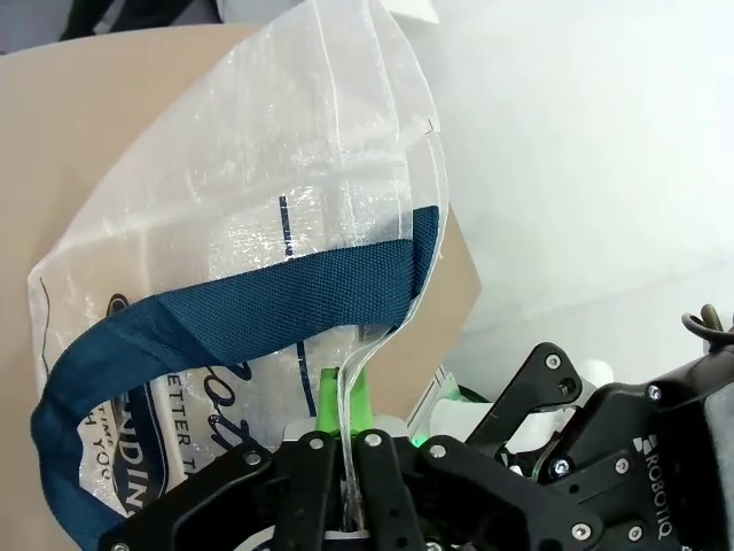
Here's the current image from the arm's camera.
* **nearest pick (pixel (704, 103), pixel (262, 284)):** Pixel (262, 284)
* **depth reading for pixel (669, 133):** 79.0 cm
* **real distance pixel (262, 284) to pixel (90, 176):** 26.7 cm
* **pixel (90, 176) distance from viewpoint:** 29.1 cm
